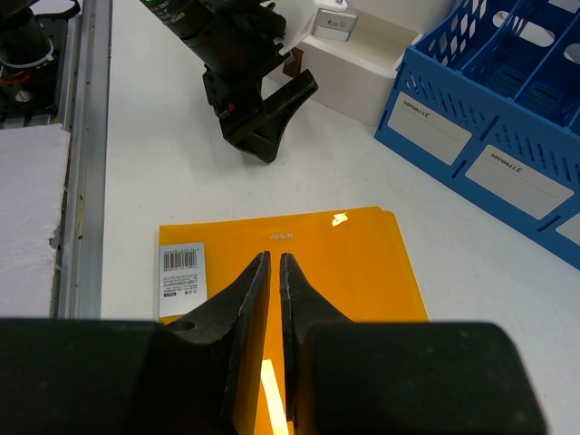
depth gap the spot at [319, 101] vs the spot at [248, 315]:
382 millimetres
depth gap the spot at [491, 198] vs the spot at [309, 85]:
65 millimetres
depth gap the spot at [130, 58] vs the spot at [107, 257]:
154 millimetres
depth reading for the spot at [397, 209]:
397 millimetres
